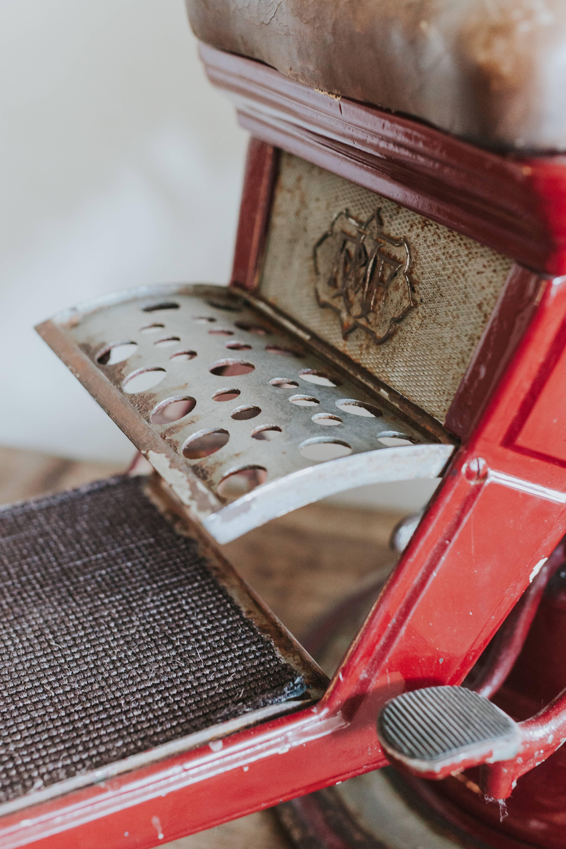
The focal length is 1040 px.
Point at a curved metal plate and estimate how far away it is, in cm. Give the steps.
Pixel: (234, 404)
Endpoints: (44, 322), (434, 475)
Size in the image = sqrt((434 - 44)**2 + (475 - 322)**2) = 419 px
Actual size ~ 34.6 cm
Distance from the camera = focal length * actual size / size in the image = 1040 * 34.6 / 419 = 85.9 cm
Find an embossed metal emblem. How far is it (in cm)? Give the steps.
Pixel: (364, 275)
Endpoints: (342, 210), (386, 340)
Size in the image = sqrt((386 - 342)**2 + (340 - 210)**2) = 137 px
Actual size ~ 11.8 cm
Distance from the camera = focal length * actual size / size in the image = 1040 * 11.8 / 137 = 89.6 cm
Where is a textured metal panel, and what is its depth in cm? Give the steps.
Pixel: (433, 278)
Endpoints: (275, 197), (471, 352)
Size in the image = sqrt((471 - 275)**2 + (352 - 197)**2) = 250 px
Actual size ~ 20.5 cm
Distance from the camera = focal length * actual size / size in the image = 1040 * 20.5 / 250 = 85.3 cm
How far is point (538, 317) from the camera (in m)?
0.718
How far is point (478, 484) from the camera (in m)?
0.777
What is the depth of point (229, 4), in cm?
88.7
